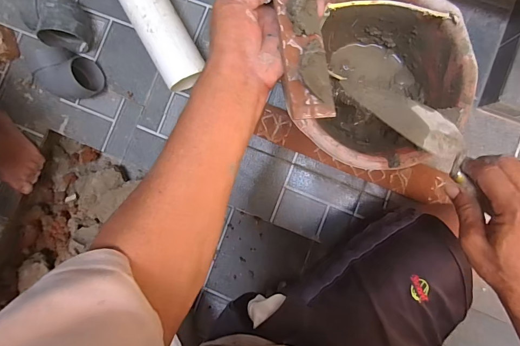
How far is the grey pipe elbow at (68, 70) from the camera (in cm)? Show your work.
Edge pixels: (29, 62), (105, 89)
Physical size ≈ 17.0 cm
Size in pixels = √((105 − 29)² + (89 − 62)²) = 81 px
Focal length ≈ 330 px
Distance from the camera = focal length × physical size / size in pixels = 330 × 17.0 / 81 = 69.3 cm
